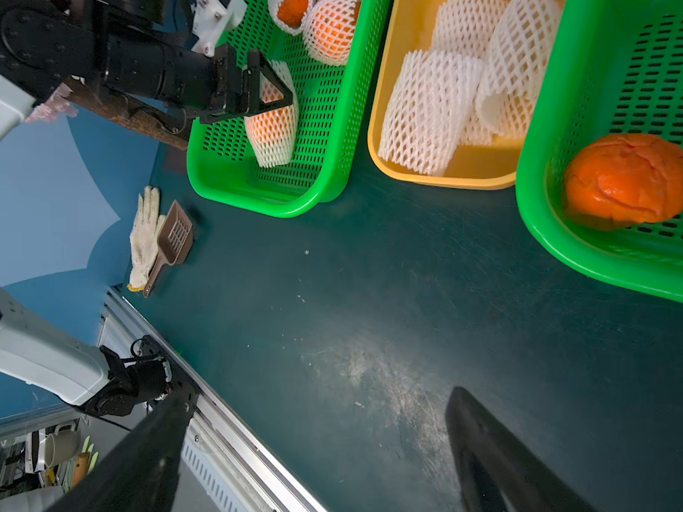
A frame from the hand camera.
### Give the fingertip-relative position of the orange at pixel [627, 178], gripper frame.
right: 8.4 inches, up: 1.2 inches and forward: 5.4 inches

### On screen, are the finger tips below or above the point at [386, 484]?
above

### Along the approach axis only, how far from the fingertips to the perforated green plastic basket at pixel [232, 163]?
16.9 inches

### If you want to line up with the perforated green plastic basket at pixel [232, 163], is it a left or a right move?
left

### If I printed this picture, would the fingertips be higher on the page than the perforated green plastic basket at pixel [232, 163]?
no

